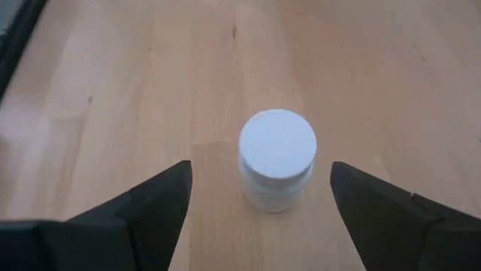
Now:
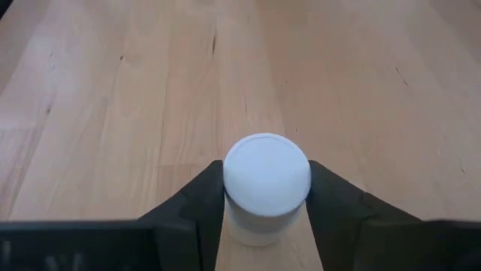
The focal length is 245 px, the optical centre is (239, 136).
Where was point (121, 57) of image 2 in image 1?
[149, 50]
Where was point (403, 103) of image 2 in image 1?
[416, 79]
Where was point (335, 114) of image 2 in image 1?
[351, 93]
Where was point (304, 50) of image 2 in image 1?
[319, 34]
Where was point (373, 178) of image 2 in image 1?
[388, 148]
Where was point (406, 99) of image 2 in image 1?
[420, 76]
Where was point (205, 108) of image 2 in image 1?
[229, 92]
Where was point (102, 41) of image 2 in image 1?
[130, 36]
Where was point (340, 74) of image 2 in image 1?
[354, 55]
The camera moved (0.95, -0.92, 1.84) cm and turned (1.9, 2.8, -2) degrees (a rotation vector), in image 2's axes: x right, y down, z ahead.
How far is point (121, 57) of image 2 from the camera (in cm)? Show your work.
Same point in image 1: (149, 50)
Lens distortion: small
Corrected for the turn = (149, 50) rotated by (-1.9, -2.8, 2) degrees = (139, 54)
Disparity in x = 139 - 121 = 18 px
Pixels from centre = 139 - 239 = -100 px
Depth = (focal length * move right - pixels from centre * move ahead) / disparity = (245 * 0.95 - (-100) * 1.84) / 18 = (232.75 - (-184)) / 18 = 416.75 / 18 = 23.2 cm
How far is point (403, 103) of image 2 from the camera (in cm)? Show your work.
Same point in image 1: (416, 79)
Lens distortion: small
Corrected for the turn = (416, 79) rotated by (-1.9, -2.8, 2) degrees = (399, 95)
Disparity in y = 95 - 103 = -8 px, too small to triangulate
Depth ≈ 19.6 cm
